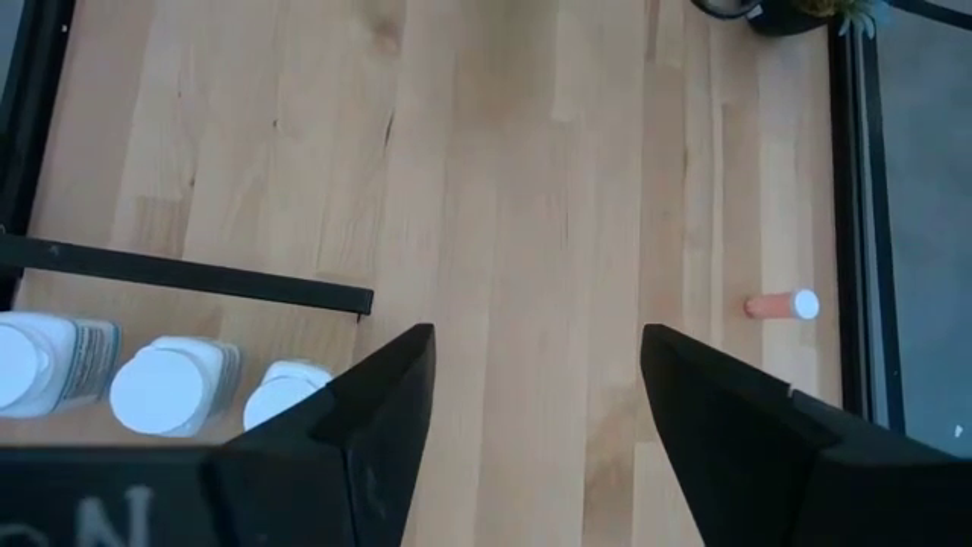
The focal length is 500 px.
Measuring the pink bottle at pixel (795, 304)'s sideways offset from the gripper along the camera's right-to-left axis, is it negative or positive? Negative
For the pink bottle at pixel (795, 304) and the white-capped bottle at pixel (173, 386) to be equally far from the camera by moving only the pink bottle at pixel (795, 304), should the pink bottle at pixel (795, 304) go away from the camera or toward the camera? Toward the camera
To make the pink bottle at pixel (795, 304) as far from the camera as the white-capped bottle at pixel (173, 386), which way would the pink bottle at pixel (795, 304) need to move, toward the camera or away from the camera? Toward the camera
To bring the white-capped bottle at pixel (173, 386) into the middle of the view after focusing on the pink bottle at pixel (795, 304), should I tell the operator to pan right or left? Left
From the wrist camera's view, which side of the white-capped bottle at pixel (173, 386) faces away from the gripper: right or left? Left
